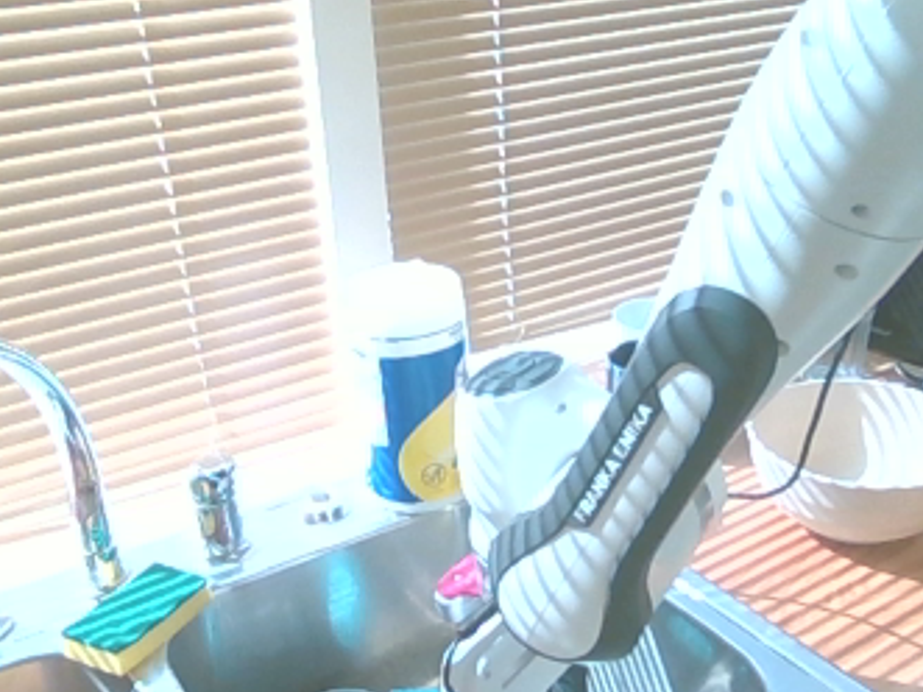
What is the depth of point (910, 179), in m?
0.475
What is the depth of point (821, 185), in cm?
48.5
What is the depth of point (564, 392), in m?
0.692
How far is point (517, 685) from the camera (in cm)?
76.7
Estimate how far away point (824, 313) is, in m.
0.518
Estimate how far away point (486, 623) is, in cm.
74.5
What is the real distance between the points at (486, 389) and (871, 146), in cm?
30.3
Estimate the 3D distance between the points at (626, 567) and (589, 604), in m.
0.032
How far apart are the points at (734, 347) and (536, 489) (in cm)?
23.0
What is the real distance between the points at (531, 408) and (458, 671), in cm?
18.9
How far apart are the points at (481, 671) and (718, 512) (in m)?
0.190
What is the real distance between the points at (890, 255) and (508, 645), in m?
0.383
